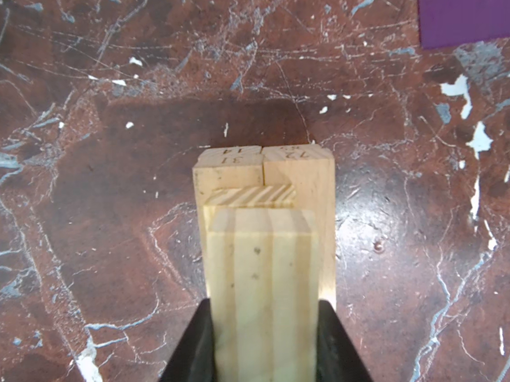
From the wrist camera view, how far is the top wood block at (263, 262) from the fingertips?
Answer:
The fingertips are 2.8cm from the top wood block at (263, 262).
